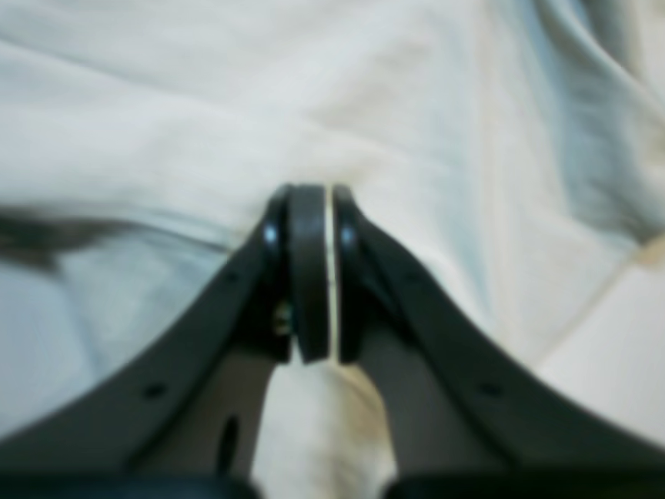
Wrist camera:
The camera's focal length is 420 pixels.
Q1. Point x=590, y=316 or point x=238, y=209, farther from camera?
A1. Point x=590, y=316.

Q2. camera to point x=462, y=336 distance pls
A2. 6.9 cm.

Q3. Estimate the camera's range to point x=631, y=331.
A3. 19.5 cm.

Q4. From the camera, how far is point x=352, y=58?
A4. 16.2 cm.

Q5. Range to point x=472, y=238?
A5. 17.2 cm.

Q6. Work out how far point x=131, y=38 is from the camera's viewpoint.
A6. 15.2 cm.

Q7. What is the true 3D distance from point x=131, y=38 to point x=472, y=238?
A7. 15.1 cm.

